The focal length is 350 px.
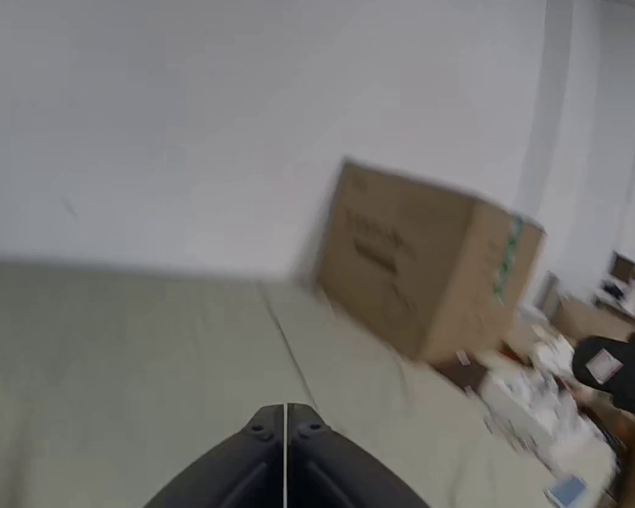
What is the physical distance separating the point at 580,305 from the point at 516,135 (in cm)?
107.7

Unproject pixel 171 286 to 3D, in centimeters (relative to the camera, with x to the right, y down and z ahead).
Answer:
(-44.4, 9.9, 98.6)

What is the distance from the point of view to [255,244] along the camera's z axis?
1228 mm

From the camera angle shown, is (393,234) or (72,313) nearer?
(72,313)

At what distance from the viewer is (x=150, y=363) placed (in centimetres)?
61.2

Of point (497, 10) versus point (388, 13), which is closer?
point (388, 13)

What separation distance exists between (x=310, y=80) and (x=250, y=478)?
4.063 feet

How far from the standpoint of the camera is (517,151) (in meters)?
1.942

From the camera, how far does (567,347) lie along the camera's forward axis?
1214 mm

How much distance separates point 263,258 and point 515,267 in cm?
89.6

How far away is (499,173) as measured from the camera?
1.898 meters

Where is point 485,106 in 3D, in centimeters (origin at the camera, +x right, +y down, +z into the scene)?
(92.0, -79.8, 164.7)

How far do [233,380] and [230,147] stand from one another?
28.83 inches

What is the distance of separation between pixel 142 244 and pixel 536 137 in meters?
2.455

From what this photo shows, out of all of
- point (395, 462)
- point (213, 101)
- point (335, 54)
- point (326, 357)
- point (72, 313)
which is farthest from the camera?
point (335, 54)

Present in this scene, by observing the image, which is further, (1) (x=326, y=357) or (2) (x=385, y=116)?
(2) (x=385, y=116)

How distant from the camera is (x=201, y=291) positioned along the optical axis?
102.0 cm

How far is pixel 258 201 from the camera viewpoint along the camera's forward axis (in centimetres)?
117.9

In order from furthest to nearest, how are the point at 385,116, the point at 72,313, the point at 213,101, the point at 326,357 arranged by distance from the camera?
the point at 385,116 → the point at 213,101 → the point at 326,357 → the point at 72,313

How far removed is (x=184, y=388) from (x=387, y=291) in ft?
2.296

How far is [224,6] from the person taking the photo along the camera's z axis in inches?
34.33

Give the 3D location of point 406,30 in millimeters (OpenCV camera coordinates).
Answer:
(393, -937, 1241)

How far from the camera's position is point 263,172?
1.148m
